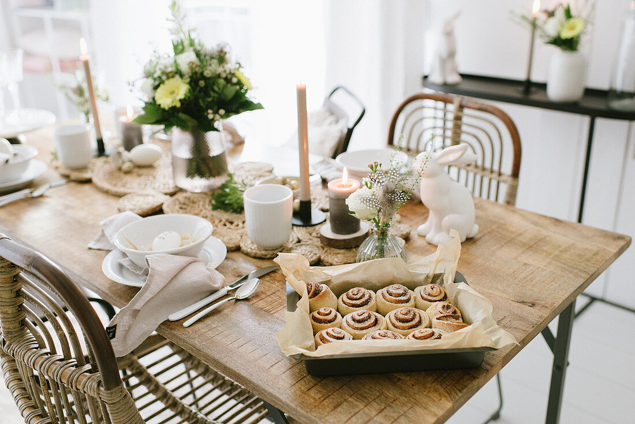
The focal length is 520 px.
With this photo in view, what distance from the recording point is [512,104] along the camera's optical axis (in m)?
2.29

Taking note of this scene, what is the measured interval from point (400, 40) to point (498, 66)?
1.63 ft

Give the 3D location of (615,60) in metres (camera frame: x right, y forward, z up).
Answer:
(1.08, 1.89, 0.55)

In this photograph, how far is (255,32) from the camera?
2.94 m

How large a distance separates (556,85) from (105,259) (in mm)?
1707

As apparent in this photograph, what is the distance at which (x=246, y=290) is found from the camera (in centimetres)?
99

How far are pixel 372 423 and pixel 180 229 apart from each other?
64cm

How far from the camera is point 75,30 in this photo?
3.79 metres

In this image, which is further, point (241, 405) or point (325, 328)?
point (241, 405)

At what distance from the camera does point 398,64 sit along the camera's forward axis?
8.70 ft

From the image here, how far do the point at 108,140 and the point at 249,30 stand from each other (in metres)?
1.47

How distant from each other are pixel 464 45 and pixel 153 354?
199 centimetres

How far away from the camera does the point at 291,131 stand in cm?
312

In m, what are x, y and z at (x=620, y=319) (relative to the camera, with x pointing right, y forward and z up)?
(1.29, 2.22, -0.46)

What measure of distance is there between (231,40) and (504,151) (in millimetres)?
1739

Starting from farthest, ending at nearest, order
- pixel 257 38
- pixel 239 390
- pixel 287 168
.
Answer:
pixel 257 38
pixel 287 168
pixel 239 390

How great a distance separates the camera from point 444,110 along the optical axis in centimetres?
168

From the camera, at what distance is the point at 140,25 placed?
3092mm

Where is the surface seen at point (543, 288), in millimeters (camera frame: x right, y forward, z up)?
(423, 979, -143)

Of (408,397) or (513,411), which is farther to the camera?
(513,411)

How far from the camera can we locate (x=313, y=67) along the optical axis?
2.97 m

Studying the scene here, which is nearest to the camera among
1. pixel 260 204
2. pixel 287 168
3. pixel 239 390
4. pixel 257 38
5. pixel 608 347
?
pixel 260 204

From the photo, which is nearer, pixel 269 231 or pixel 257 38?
pixel 269 231
